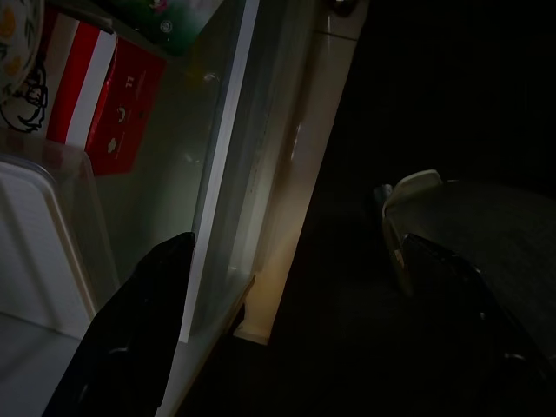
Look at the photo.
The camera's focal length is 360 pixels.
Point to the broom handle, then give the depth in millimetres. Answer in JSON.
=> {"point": null, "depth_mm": null}
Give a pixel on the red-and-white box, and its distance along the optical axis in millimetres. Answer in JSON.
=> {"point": [95, 99], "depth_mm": 234}
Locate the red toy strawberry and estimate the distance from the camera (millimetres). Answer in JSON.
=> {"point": null, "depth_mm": null}
